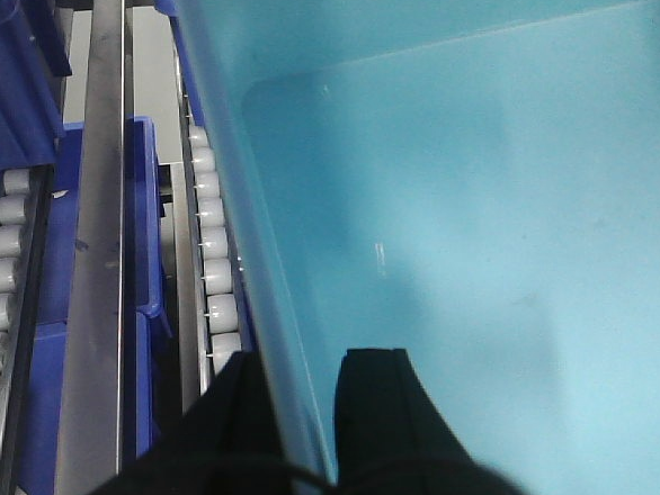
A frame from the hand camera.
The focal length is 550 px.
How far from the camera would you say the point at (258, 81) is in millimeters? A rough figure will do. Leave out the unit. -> 209
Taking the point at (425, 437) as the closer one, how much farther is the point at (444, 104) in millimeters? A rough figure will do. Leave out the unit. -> 122
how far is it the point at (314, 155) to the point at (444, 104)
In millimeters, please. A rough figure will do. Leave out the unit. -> 51
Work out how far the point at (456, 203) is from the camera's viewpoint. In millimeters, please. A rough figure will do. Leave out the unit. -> 203
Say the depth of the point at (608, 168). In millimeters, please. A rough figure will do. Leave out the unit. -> 202
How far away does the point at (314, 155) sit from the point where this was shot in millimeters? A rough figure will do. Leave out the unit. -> 205
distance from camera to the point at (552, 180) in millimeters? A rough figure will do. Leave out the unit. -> 202
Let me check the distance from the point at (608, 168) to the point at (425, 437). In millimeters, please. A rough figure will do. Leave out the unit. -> 157
